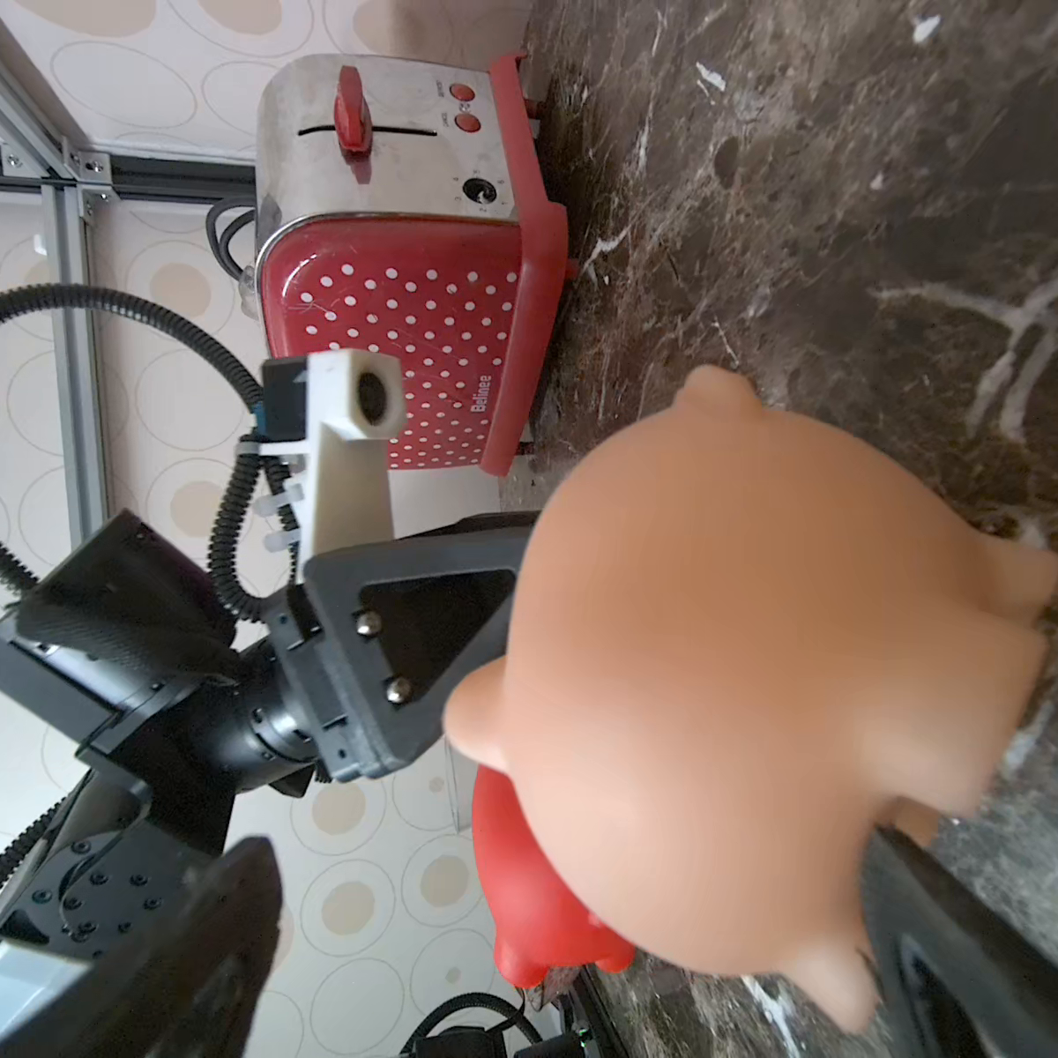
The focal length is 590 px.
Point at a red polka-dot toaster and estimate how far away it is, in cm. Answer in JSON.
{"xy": [409, 226], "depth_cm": 33.5}
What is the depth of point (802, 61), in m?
0.18
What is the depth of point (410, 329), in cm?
38.0
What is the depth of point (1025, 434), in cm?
13.1
